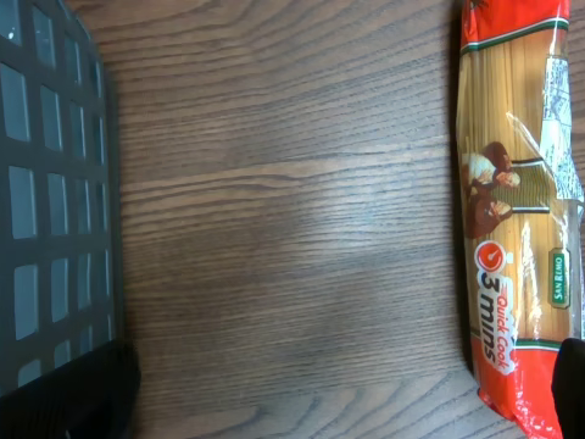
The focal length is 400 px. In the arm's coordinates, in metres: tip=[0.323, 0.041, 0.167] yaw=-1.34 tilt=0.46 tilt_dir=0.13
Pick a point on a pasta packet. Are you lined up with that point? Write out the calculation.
Pasta packet: at (523, 194)
Going straight down, the gripper lands at: (325, 271)
Offset right in the picture: about 0.111 m
Offset up in the picture: about 0.050 m
Picture right, in the arm's axes = (cos(yaw), sin(yaw)) = (cos(-1.34), sin(-1.34)) = (0.229, -0.973)
Picture up, in the arm's axes = (-sin(yaw), cos(yaw)) = (0.973, 0.229)
Move = offset right * picture right + offset up * picture up = 0.111 * (0.229, -0.973) + 0.050 * (0.973, 0.229) = (0.074, -0.097) m
Goal = tip + move = (0.323, 0.041) + (0.074, -0.097) = (0.397, -0.056) m
Distance to move = sqrt(0.074^2 + (-0.097)^2) = 0.122 m
Lined up (within 0.02 m)? 0.122 >= 0.02, so no
